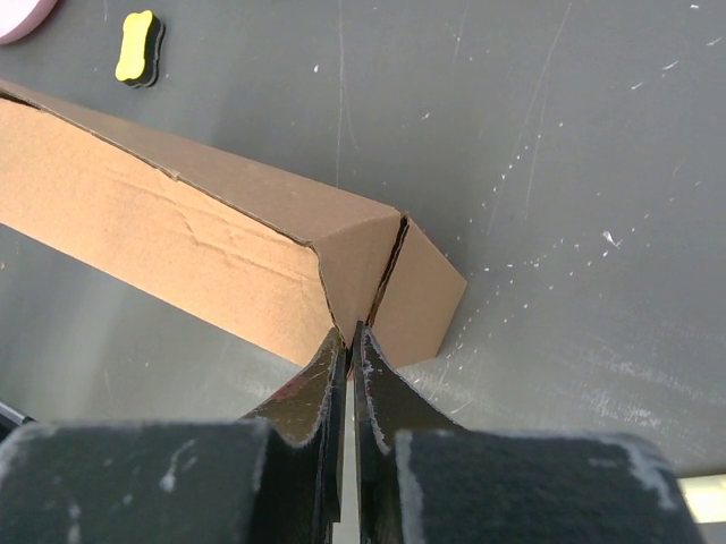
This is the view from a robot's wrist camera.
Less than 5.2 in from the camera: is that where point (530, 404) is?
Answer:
no
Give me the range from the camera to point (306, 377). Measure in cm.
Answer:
10.0 cm
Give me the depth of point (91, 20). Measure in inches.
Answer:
19.4 in
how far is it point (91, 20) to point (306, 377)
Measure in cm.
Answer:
57.8 cm
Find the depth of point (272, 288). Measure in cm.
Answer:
15.9 cm
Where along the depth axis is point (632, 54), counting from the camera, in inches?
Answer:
11.8 in
